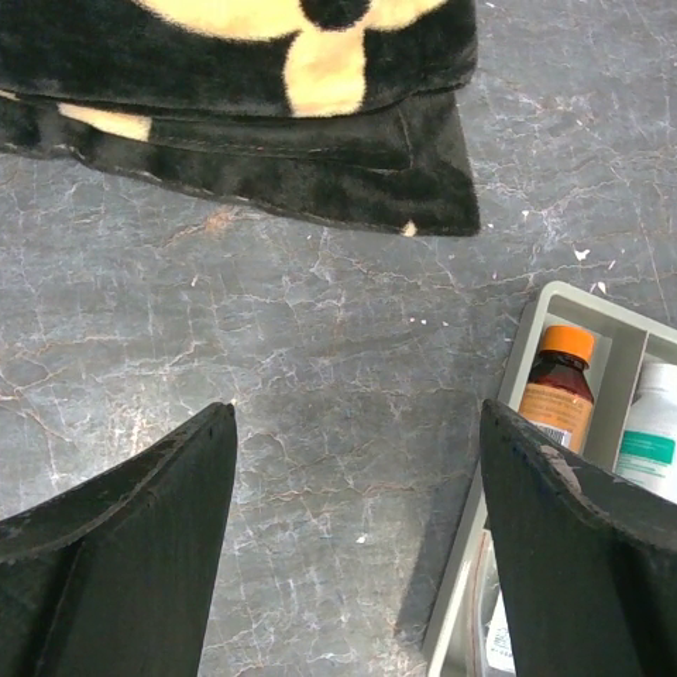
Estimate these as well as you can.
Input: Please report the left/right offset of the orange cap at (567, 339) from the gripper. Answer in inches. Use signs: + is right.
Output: +4.7
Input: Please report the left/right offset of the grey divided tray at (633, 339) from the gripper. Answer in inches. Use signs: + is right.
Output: +6.6
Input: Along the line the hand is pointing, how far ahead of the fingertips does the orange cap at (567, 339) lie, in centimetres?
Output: 14.2
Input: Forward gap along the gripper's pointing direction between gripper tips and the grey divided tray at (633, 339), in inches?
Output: 6.0
